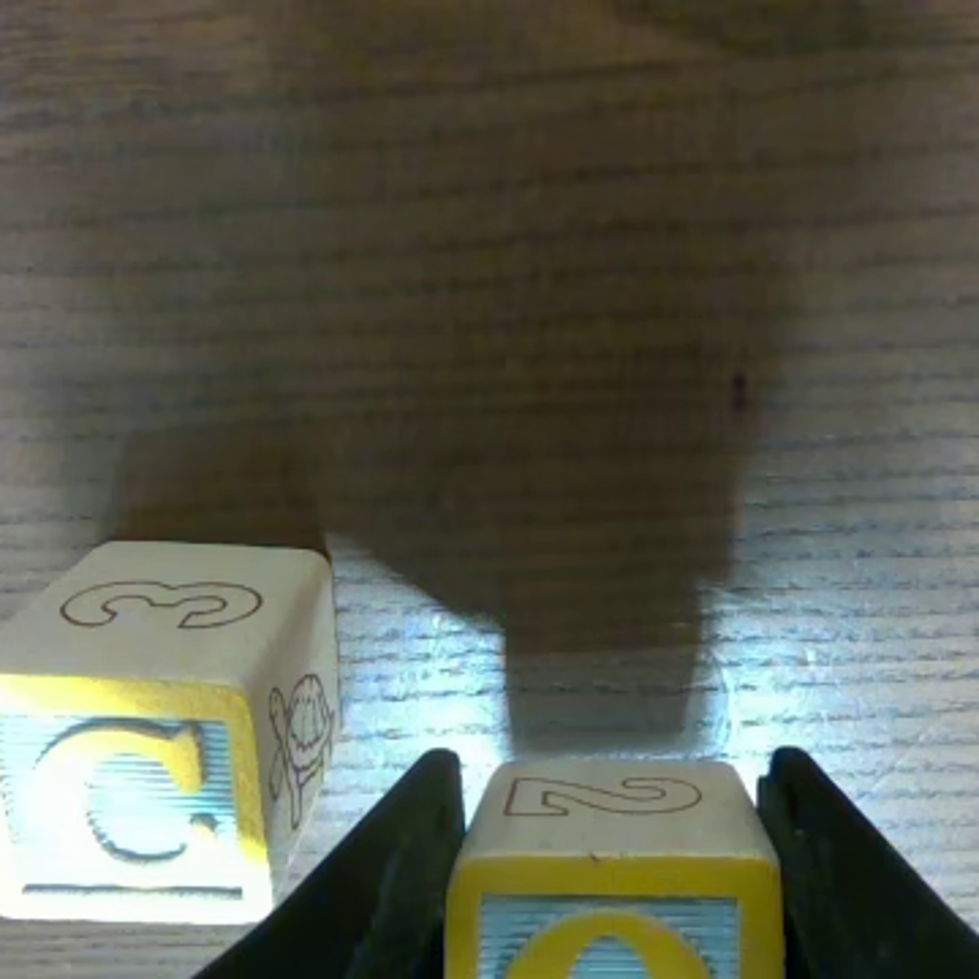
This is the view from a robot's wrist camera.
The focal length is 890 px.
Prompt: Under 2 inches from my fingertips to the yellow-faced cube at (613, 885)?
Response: Yep

